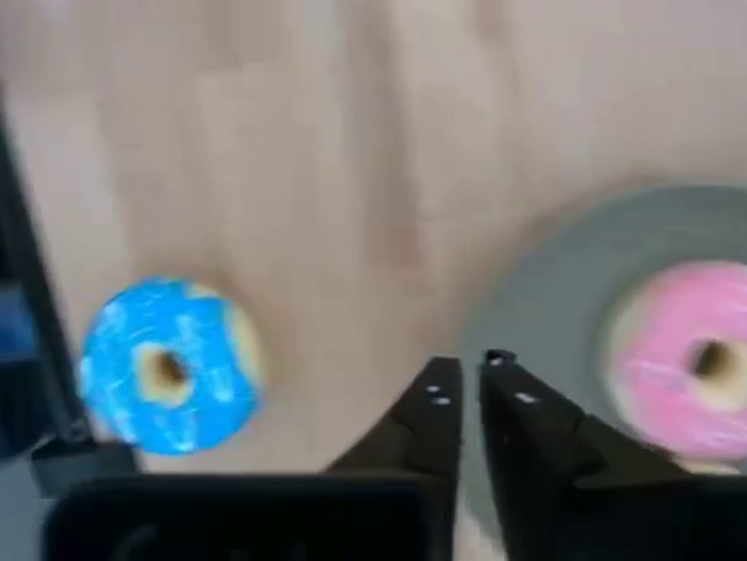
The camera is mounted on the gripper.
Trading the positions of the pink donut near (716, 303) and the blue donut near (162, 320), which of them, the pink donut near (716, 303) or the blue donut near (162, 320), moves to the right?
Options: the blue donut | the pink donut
the blue donut
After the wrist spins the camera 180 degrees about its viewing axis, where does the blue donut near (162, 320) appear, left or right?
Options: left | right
right
